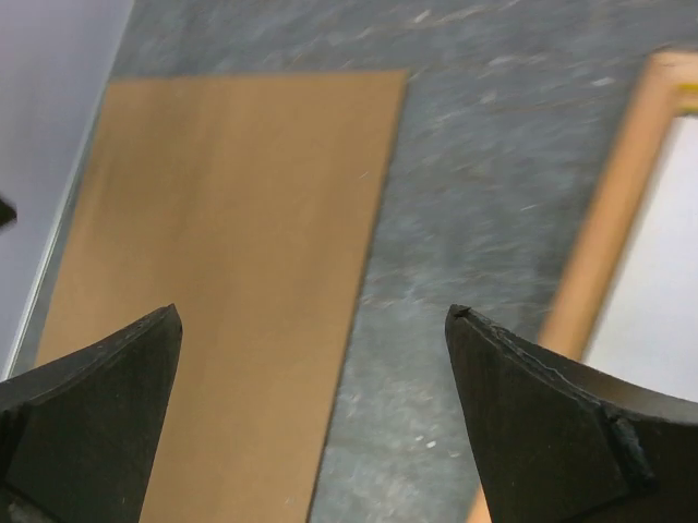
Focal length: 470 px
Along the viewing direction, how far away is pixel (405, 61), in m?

0.318 m

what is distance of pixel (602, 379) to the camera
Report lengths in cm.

9.1 cm

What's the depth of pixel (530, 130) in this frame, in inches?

10.9 in

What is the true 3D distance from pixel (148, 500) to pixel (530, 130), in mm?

366 mm

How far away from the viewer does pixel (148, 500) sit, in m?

0.342 m

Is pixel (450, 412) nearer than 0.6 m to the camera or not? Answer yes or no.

yes

